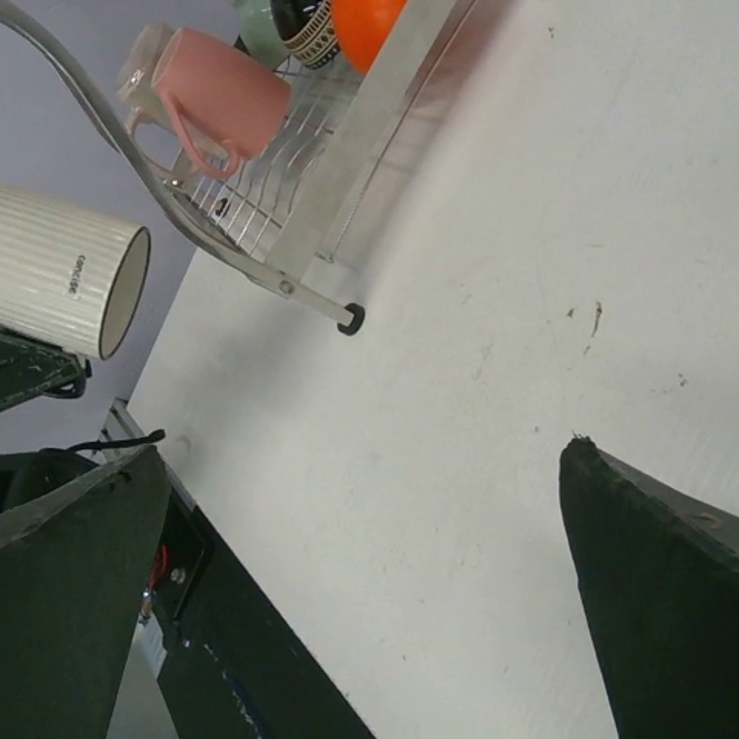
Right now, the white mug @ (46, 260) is 29 cm from the gripper tips.
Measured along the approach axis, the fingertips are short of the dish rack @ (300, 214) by 28 cm.
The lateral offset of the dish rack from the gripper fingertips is 4 cm to the left.
